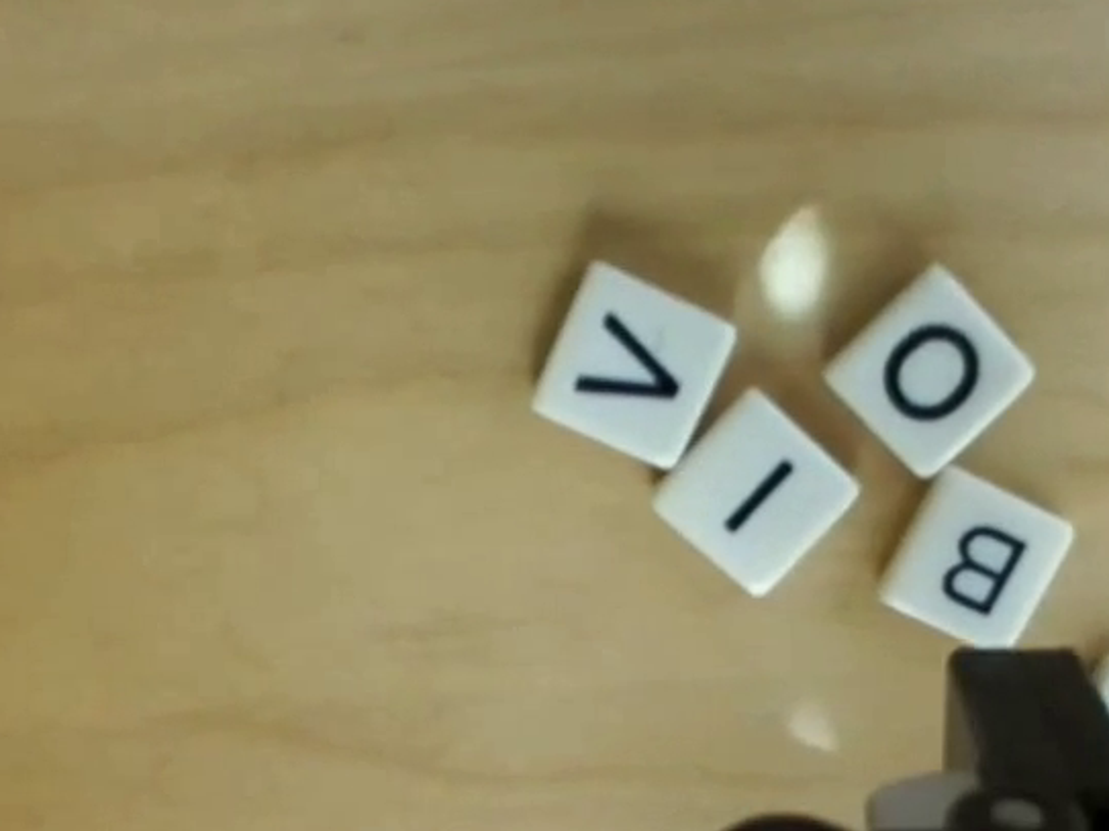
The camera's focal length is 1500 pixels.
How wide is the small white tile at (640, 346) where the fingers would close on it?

0.019 meters.

